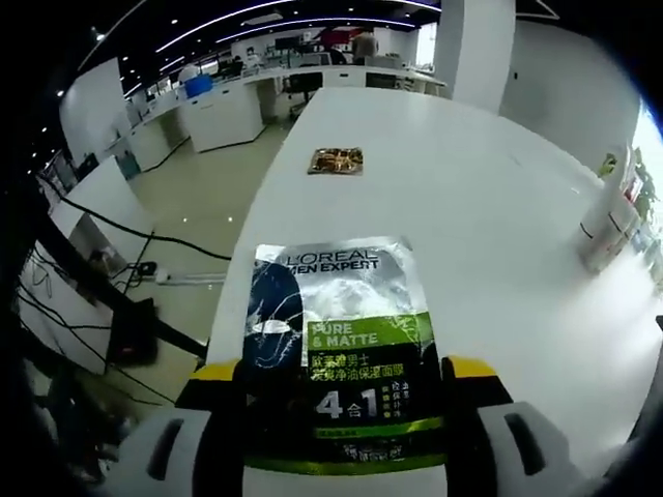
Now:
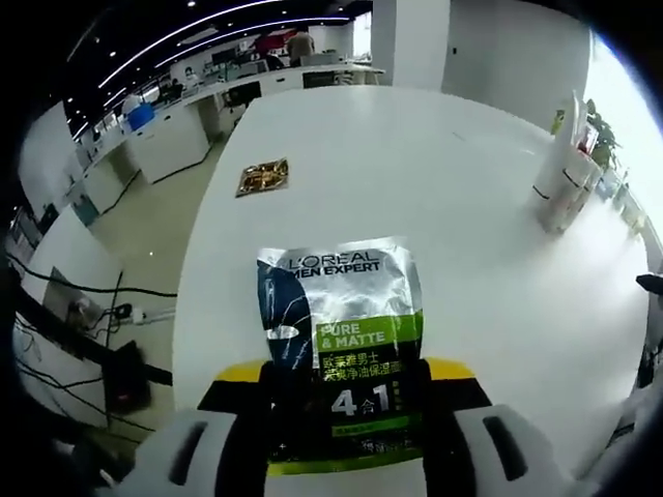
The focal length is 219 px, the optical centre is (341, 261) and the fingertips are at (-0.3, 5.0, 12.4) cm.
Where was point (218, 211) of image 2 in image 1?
[286, 185]
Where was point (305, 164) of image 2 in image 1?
[373, 157]
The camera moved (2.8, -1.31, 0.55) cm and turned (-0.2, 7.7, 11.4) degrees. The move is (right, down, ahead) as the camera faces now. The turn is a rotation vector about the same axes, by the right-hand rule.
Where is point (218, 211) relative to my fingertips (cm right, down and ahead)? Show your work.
Same point in image 1: (286, 185)
Lens distortion: too large to triangulate
Depth ≈ 20.7 cm
Right of the camera ≈ -13.4 cm
Down from the camera ≈ -5.4 cm
Offset = (right, down, depth) − fingertips = (-13.4, -5.4, 20.7) − (-0.3, 5.0, 12.4) = (-13.1, -10.4, 8.3) cm
Between the fingers? no
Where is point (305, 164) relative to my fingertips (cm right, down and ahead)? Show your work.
Same point in image 1: (373, 157)
Lens distortion: too large to triangulate
Depth ≈ 25.4 cm
Right of the camera ≈ -4.5 cm
Down from the camera ≈ -12.3 cm
Offset = (right, down, depth) − fingertips = (-4.5, -12.3, 25.4) − (-0.3, 5.0, 12.4) = (-4.2, -17.3, 13.0) cm
Between the fingers? no
